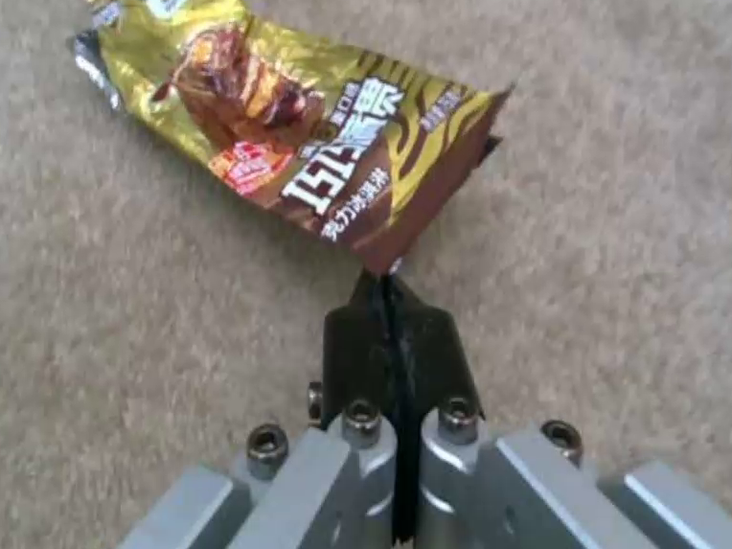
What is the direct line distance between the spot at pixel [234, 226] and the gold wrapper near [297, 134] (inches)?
1.5 inches
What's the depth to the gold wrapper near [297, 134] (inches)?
6.4 inches
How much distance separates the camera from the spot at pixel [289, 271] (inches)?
6.6 inches
